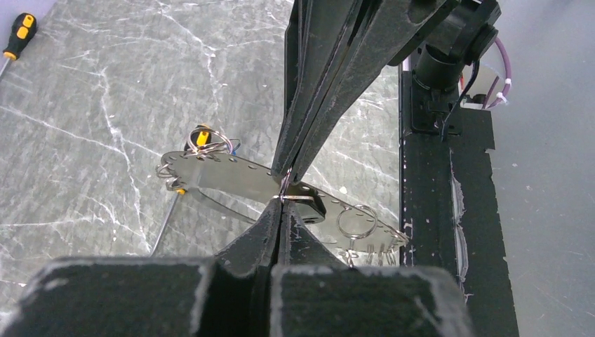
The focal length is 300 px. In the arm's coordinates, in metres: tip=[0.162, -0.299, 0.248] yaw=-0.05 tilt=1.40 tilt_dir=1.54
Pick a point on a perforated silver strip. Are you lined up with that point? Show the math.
Perforated silver strip: pixel (238, 177)
Going straight down, the gripper lands at: (306, 282)
Gap right in the image ≈ -0.023 m
Gap up in the image ≈ 0.013 m
Image right, in the arm's axes = (cos(yaw), sin(yaw)) = (cos(-0.05), sin(-0.05)) = (0.999, -0.050)
Image up, in the arm's axes = (-sin(yaw), cos(yaw)) = (0.050, 0.999)
Move = gap right · image right + gap up · image up = -0.023 · (0.999, -0.050) + 0.013 · (0.050, 0.999) = (-0.022, 0.014) m
New position = tip + move = (0.162, -0.299) + (-0.022, 0.014) = (0.140, -0.285) m
Length of the move = √((-0.022)² + 0.014²) = 0.026 m
Lined up (within 0.02 m)? 0.026 ≥ 0.02, so no
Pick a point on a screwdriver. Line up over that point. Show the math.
Screwdriver: pixel (201, 137)
Going straight down, the gripper lands at: (306, 282)
Gap right in the image ≈ -0.143 m
Gap up in the image ≈ 0.186 m
Image right, in the arm's axes = (cos(yaw), sin(yaw)) = (cos(-0.05), sin(-0.05)) = (0.999, -0.050)
Image up, in the arm's axes = (-sin(yaw), cos(yaw)) = (0.050, 0.999)
Move = gap right · image right + gap up · image up = -0.143 · (0.999, -0.050) + 0.186 · (0.050, 0.999) = (-0.134, 0.193) m
New position = tip + move = (0.162, -0.299) + (-0.134, 0.193) = (0.028, -0.106) m
Length of the move = √((-0.134)² + 0.193²) = 0.235 m
Lined up before the move (within 0.02 m)? 0.235 ≥ 0.02, so no
